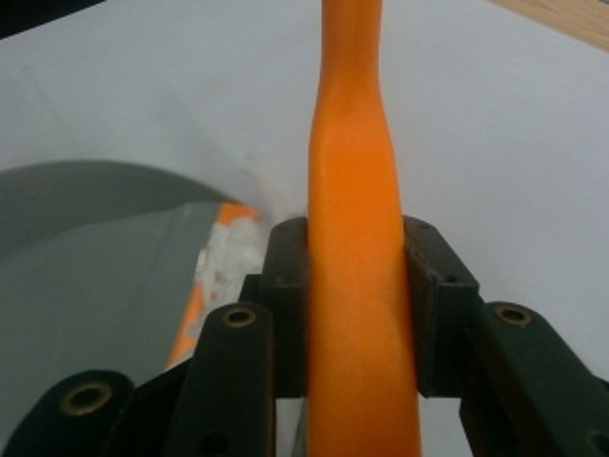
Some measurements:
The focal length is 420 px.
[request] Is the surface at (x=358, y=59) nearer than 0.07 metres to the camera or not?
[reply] no
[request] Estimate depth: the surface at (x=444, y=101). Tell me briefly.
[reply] The depth of the surface at (x=444, y=101) is 0.243 metres.
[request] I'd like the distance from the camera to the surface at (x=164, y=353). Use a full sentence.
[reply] The picture puts the surface at (x=164, y=353) at a depth of 0.167 metres.
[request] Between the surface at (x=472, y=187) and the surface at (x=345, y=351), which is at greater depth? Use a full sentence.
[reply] Seen from the camera, of the surface at (x=472, y=187) and the surface at (x=345, y=351) the further one is the surface at (x=472, y=187).
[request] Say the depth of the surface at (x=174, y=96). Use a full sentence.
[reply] Measured from the camera, the surface at (x=174, y=96) is 0.261 metres away.
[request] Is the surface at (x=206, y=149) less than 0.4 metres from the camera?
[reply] yes
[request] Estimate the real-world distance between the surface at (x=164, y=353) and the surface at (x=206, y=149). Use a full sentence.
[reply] The Euclidean distance from the surface at (x=164, y=353) to the surface at (x=206, y=149) measures 0.114 metres.
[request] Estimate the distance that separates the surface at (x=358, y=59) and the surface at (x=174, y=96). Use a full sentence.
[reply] distance from the surface at (x=358, y=59) to the surface at (x=174, y=96) is roughly 0.184 metres
